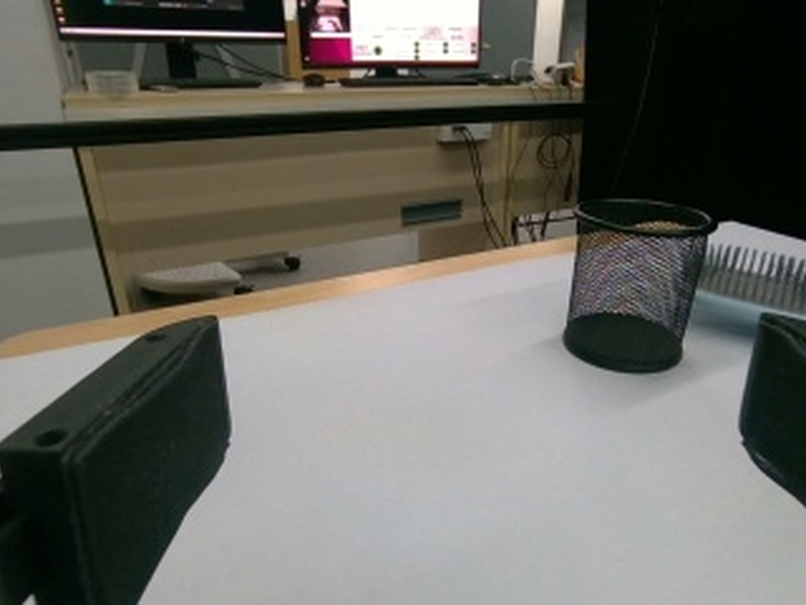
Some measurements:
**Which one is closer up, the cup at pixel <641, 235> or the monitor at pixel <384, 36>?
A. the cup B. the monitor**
A. the cup

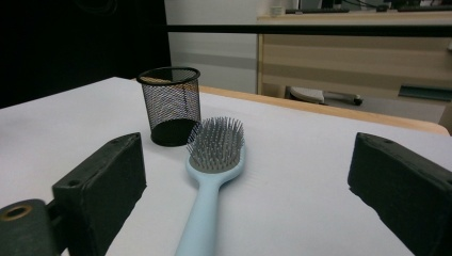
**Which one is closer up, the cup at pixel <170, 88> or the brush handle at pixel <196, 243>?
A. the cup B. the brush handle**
B. the brush handle

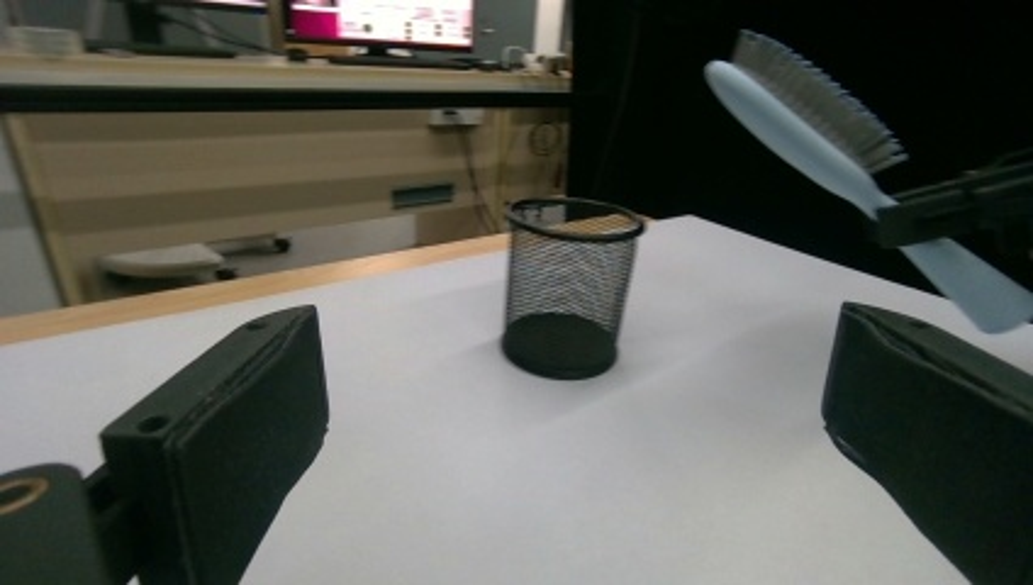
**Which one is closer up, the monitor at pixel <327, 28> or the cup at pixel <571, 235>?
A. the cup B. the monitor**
A. the cup

